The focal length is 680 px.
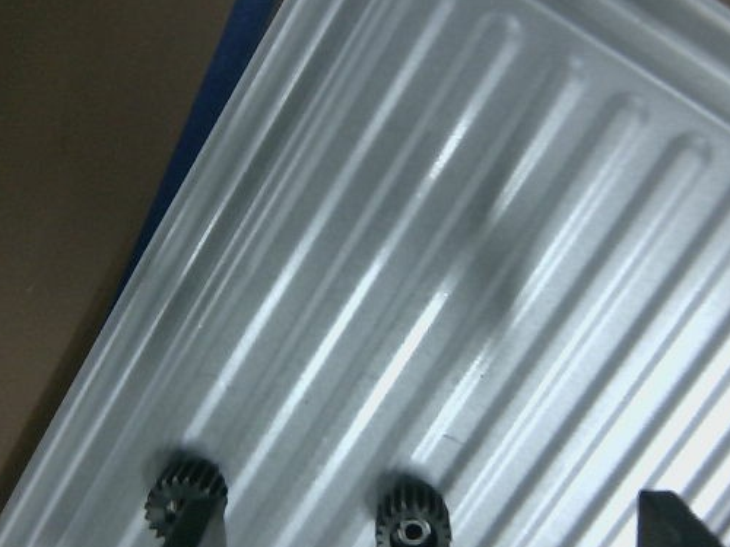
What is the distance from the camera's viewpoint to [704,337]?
189mm

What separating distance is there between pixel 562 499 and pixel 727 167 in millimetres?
105

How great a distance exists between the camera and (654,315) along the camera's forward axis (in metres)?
0.188

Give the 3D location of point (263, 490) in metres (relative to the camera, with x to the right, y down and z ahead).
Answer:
(-0.030, 0.065, 0.203)

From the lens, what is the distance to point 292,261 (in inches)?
7.53

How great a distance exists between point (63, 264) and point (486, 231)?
0.397 feet

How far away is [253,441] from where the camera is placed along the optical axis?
201mm

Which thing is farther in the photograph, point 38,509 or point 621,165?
point 38,509

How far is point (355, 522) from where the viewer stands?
0.668ft

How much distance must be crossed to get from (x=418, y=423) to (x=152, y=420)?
7.8 cm

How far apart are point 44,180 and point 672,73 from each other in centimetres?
17.4

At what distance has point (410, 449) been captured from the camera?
0.199 meters

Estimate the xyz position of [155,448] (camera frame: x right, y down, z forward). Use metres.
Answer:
(-0.062, 0.052, 0.203)

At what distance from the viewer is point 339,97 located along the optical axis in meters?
0.183

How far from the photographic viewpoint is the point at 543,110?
0.592ft

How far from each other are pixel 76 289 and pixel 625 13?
0.169m

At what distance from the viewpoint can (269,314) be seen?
7.64 inches

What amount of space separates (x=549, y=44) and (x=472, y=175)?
4.0 cm

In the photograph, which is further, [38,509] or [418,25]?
[38,509]

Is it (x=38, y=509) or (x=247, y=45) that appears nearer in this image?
(x=247, y=45)

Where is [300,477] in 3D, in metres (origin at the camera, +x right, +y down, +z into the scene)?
(-0.019, 0.061, 0.202)
